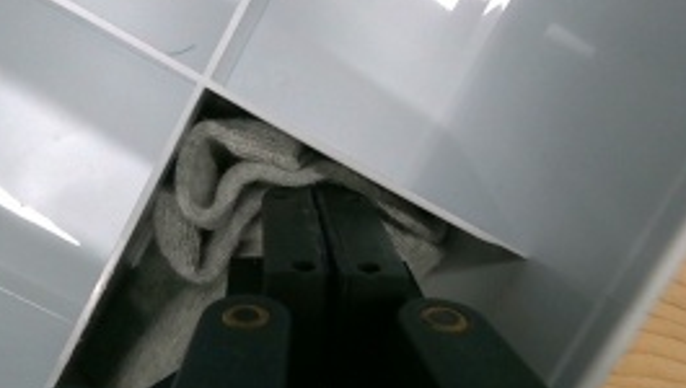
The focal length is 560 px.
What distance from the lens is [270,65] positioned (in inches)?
5.37

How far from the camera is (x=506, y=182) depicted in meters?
0.112

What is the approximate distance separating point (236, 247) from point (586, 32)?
3.00 inches

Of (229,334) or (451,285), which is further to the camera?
(451,285)

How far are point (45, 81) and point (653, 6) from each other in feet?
0.409

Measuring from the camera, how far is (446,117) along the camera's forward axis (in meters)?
0.145

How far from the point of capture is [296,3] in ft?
0.443

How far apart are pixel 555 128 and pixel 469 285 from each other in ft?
0.105

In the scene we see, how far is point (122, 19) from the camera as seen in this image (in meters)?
0.129

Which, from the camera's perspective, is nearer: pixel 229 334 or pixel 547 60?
pixel 229 334

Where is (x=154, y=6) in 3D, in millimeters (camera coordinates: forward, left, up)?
(129, 45, 45)

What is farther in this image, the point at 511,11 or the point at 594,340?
the point at 511,11

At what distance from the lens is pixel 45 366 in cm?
11.9

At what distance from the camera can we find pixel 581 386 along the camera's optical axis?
0.246 feet

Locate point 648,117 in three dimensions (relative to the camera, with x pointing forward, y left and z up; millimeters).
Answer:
(88, -43, 11)

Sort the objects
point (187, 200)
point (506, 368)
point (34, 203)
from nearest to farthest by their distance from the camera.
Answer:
point (506, 368) → point (187, 200) → point (34, 203)

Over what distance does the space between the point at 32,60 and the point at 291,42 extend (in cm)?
6.3

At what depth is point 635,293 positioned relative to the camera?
74 millimetres

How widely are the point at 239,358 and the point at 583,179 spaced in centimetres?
6.2

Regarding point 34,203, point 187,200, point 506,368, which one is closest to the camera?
point 506,368

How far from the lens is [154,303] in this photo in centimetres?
12.4

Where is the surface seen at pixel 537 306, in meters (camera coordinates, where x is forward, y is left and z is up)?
(0.089, -0.029, -0.017)

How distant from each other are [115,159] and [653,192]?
0.111 m
